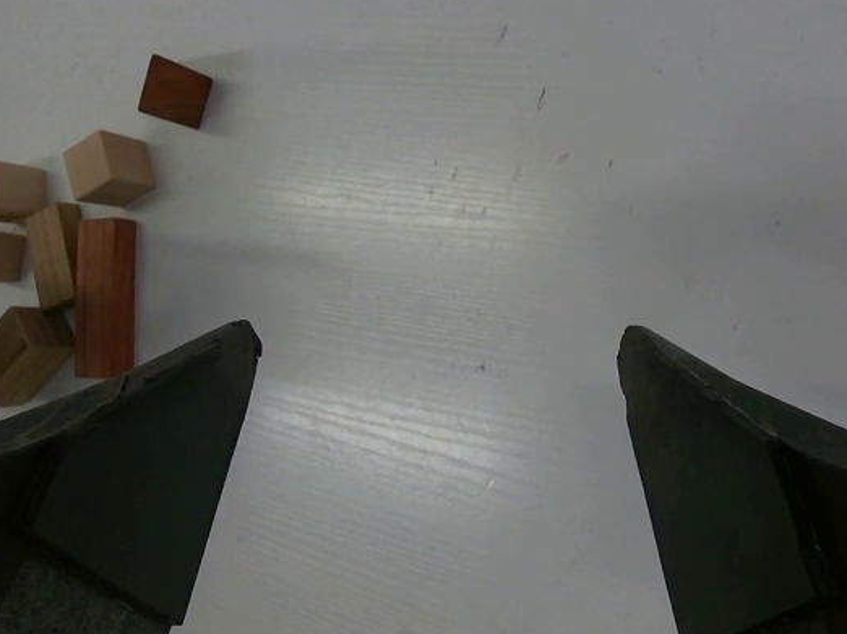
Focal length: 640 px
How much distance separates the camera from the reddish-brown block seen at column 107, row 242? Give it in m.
Around 0.35 m.
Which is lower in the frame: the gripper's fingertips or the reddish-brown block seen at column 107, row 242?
The gripper's fingertips are lower in the frame.
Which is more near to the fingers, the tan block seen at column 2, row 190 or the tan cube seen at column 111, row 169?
The tan cube is the closer one.
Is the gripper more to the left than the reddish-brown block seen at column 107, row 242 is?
nope
